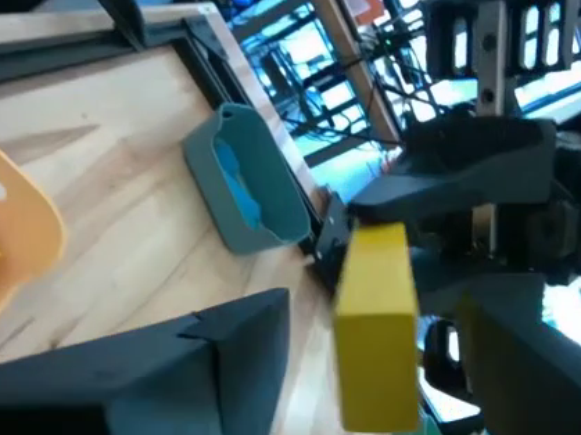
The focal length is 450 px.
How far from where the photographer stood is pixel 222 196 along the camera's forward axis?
0.45 metres

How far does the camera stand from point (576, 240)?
175 mm

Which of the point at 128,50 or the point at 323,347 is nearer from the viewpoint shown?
the point at 128,50

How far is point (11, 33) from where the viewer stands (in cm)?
32.4

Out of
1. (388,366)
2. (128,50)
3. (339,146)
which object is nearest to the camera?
(388,366)

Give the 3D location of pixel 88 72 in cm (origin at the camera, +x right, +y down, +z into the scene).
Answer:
(-16.6, -12.0, 39.1)

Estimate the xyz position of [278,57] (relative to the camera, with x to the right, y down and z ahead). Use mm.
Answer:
(-71, -1000, 2858)

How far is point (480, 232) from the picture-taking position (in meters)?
0.18

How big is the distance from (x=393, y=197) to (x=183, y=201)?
32.6cm

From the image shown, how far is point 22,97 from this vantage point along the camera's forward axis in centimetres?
32.6

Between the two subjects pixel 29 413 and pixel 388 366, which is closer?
pixel 29 413

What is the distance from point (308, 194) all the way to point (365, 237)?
593 mm

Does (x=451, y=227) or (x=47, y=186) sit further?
(x=47, y=186)

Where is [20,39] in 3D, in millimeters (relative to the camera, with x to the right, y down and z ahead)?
(-183, -121, 326)

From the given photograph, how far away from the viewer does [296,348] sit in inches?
19.80

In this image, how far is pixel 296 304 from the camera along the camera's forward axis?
0.54 m

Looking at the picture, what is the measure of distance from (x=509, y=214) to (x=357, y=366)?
132 mm

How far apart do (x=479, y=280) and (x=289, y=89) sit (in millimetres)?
2896

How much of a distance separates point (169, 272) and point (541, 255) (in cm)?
28.9

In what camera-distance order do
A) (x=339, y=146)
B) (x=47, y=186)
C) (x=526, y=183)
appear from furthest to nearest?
1. (x=339, y=146)
2. (x=47, y=186)
3. (x=526, y=183)

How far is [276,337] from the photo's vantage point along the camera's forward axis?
0.270ft

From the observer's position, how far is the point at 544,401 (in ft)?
0.21
